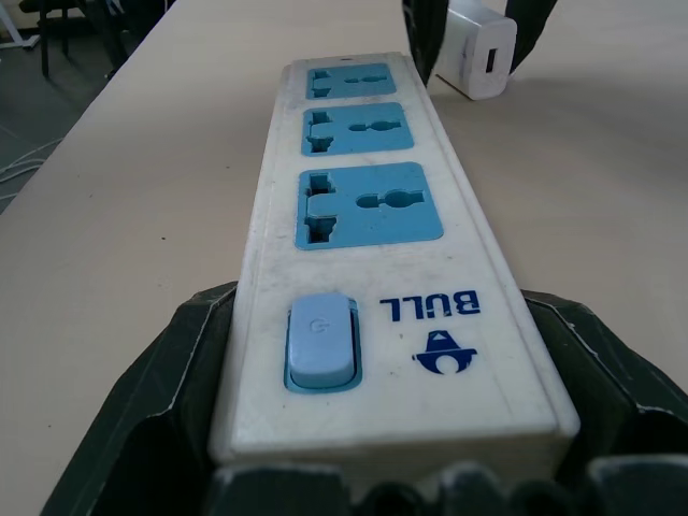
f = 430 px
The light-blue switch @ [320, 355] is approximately 1.0 cm in width.
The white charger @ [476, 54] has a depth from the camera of 20.4 cm.
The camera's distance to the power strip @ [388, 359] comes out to 6.8 cm.
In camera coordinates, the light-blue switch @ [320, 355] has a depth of 6.6 cm.
